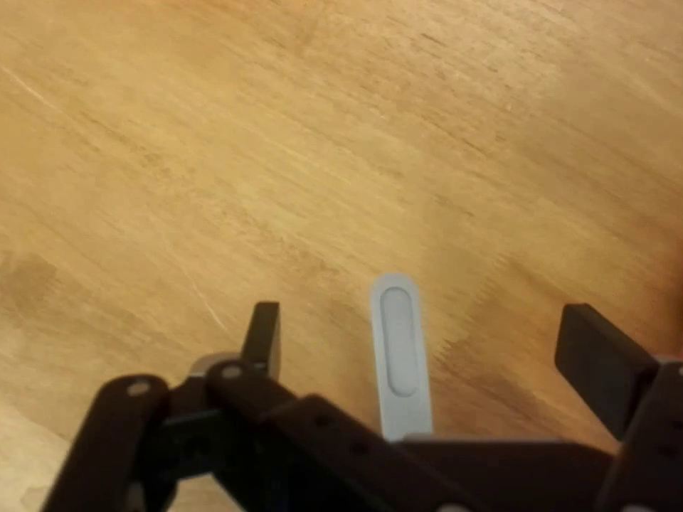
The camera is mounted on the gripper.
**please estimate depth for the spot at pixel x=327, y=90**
0.248 m

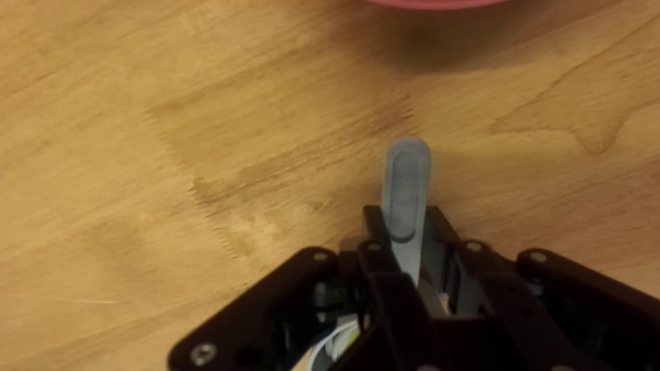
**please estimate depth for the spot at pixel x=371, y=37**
0.181 m

